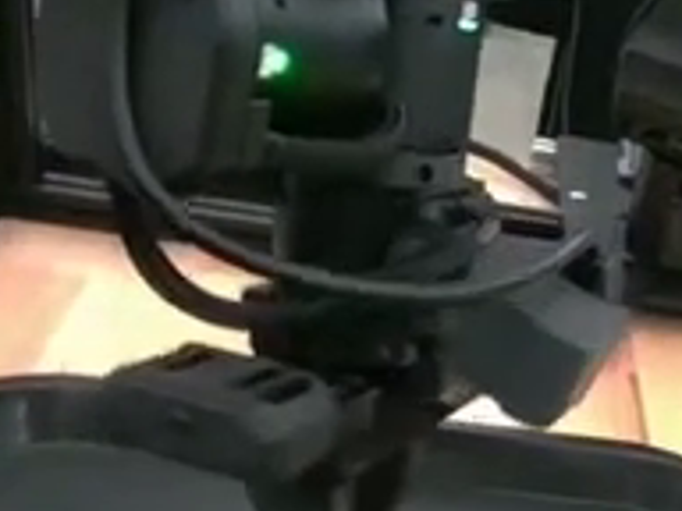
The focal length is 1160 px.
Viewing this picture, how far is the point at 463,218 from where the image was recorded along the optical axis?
1.201 ft

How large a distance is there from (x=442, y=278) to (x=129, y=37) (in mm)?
113

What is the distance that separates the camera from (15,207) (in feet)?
2.185

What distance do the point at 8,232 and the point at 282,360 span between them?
33.7 cm

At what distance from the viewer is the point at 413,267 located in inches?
13.97

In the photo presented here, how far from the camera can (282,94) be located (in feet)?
0.990

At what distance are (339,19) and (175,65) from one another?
48mm

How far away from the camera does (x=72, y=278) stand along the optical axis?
621 millimetres

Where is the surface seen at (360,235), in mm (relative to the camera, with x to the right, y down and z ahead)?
(7, -5, 353)

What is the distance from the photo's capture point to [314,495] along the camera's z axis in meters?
0.376

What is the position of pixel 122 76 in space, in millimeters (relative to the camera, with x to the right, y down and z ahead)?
(-47, -39, 288)

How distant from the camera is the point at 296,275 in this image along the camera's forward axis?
0.316 m

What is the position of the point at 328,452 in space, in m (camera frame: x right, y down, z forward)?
(-0.003, 0.056, 0.330)

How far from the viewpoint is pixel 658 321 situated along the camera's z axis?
0.633 metres

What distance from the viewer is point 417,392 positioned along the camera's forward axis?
0.370 m

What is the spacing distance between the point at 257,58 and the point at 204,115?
19 millimetres

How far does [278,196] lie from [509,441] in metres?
0.195
